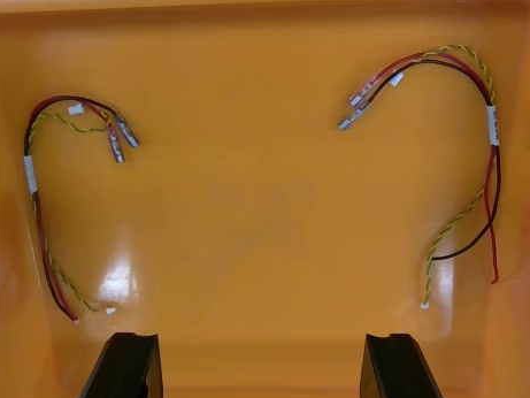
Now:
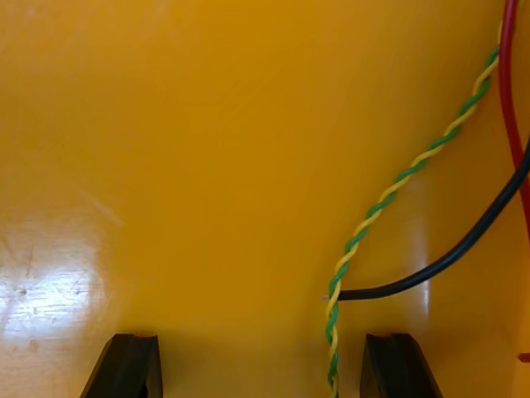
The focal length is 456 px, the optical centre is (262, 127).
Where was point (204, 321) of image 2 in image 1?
[381, 267]
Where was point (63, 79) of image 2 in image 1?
[351, 190]
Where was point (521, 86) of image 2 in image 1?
[491, 196]
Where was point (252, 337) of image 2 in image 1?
[397, 273]
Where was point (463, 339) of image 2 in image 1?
[471, 278]
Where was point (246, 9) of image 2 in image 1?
[408, 173]
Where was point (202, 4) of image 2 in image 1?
[396, 171]
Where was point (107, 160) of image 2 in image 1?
[359, 214]
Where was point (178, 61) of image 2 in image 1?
[386, 186]
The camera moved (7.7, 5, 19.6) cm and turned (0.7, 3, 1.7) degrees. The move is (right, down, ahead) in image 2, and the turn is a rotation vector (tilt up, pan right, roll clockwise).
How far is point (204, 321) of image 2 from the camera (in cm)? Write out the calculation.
In image 1: (381, 267)
Lens distortion: small
Corrected for the turn = (381, 267) rotated by (-0.7, -3, -1.7) degrees = (360, 268)
Shift in x = 360 - 204 = 156 px
Pixels from centre = 360 - 262 = 98 px
Depth = (focal length · move right - pixels from centre · move ahead) / shift = (456 · 7.7 - 98 · 19.6) / 156 = (3511.2 - 1920.8) / 156 = 1590.4 / 156 = 10.2 cm
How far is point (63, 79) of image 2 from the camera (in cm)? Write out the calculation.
In image 1: (351, 190)
Lens distortion: small
Corrected for the turn = (351, 190) rotated by (-0.7, -3, -1.7) degrees = (328, 193)
Shift in x = 328 - 63 = 265 px
Pixels from centre = 328 - 262 = 66 px
Depth = (focal length · move right - pixels from centre · move ahead) / shift = (456 · 7.7 - 66 · 19.6) / 265 = (3511.2 - 1293.6) / 265 = 2217.6 / 265 = 8.4 cm
